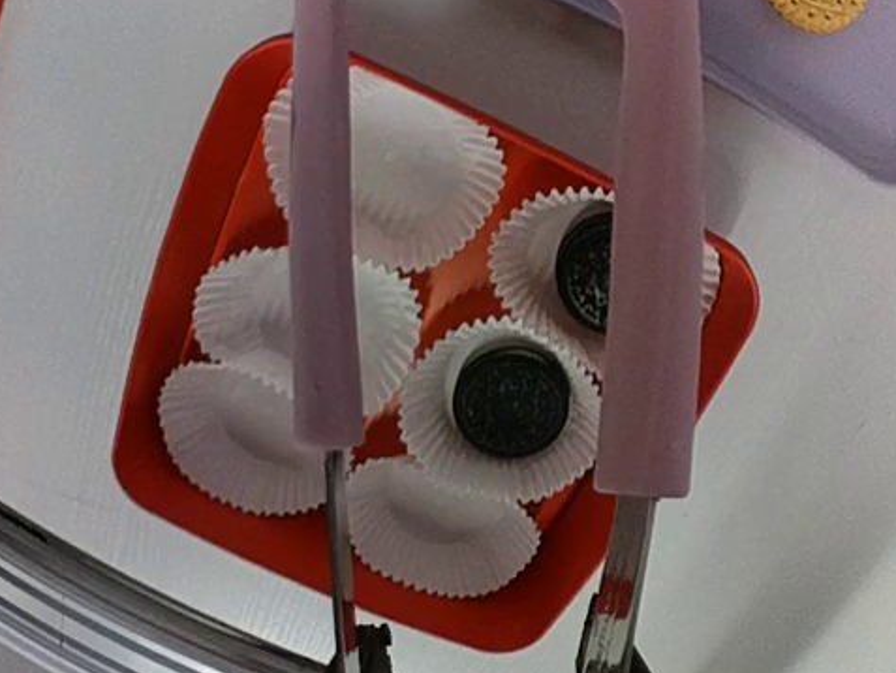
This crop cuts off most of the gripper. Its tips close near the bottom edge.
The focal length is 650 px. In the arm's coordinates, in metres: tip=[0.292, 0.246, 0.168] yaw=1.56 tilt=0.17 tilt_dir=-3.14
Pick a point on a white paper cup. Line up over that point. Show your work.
White paper cup: at (528, 480)
Spot straight below the gripper: (479, 344)
Error right in the image ≈ 0.019 m
Error up in the image ≈ -0.057 m
Image right, in the arm's axes = (cos(yaw), sin(yaw)) = (cos(1.56), sin(1.56)) = (0.011, 1.000)
Image up, in the arm's axes = (-sin(yaw), cos(yaw)) = (-1.000, 0.011)
Move = error right · image right + error up · image up = 0.019 · (0.011, 1.000) + (-0.057) · (-1.000, 0.011) = (0.057, 0.018) m
Target = tip + move = (0.292, 0.246) + (0.057, 0.018) = (0.349, 0.264) m
Distance to move = √(0.057² + 0.018²) = 0.060 m
Already lined up (within 0.02 m)? 0.060 ≥ 0.02, so no
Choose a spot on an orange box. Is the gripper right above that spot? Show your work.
Orange box: at (224, 217)
Spot straight below the gripper: (479, 344)
Error right in the image ≈ -0.099 m
Error up in the image ≈ 0.050 m
Image right, in the arm's axes = (cos(yaw), sin(yaw)) = (cos(1.56), sin(1.56)) = (0.011, 1.000)
Image up, in the arm's axes = (-sin(yaw), cos(yaw)) = (-1.000, 0.011)
Move = error right · image right + error up · image up = -0.099 · (0.011, 1.000) + 0.050 · (-1.000, 0.011) = (-0.051, -0.098) m
Target = tip + move = (0.292, 0.246) + (-0.051, -0.098) = (0.241, 0.148) m
Distance to move = √((-0.051)² + (-0.098)²) = 0.110 m
Lined up (within 0.02 m)? 0.110 ≥ 0.02, so no
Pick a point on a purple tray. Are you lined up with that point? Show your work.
Purple tray: at (880, 91)
Spot straight below the gripper: (479, 344)
Error right in the image ≈ 0.167 m
Error up in the image ≈ 0.102 m
Image right, in the arm's axes = (cos(yaw), sin(yaw)) = (cos(1.56), sin(1.56)) = (0.011, 1.000)
Image up, in the arm's axes = (-sin(yaw), cos(yaw)) = (-1.000, 0.011)
Move = error right · image right + error up · image up = 0.167 · (0.011, 1.000) + 0.102 · (-1.000, 0.011) = (-0.100, 0.168) m
Target = tip + move = (0.292, 0.246) + (-0.100, 0.168) = (0.192, 0.414) m
Distance to move = √((-0.100)² + 0.168²) = 0.196 m
Lined up (within 0.02 m)? 0.196 ≥ 0.02, so no
